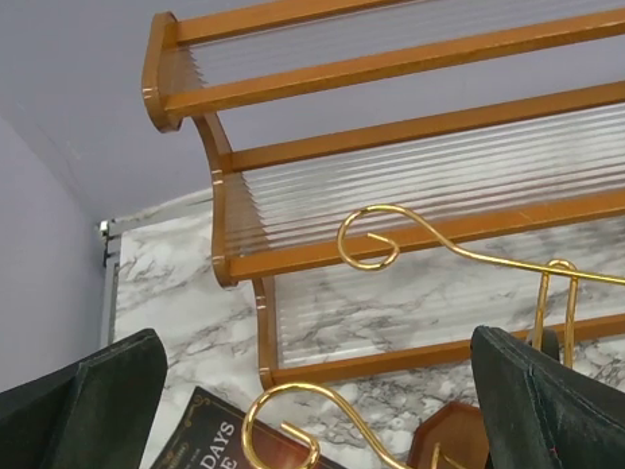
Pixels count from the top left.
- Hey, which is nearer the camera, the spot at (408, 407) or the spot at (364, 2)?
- The spot at (364, 2).
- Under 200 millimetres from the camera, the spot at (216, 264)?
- No.
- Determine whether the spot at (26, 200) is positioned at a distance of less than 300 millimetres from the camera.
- No.
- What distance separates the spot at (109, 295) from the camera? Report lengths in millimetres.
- Roughly 659 millimetres.
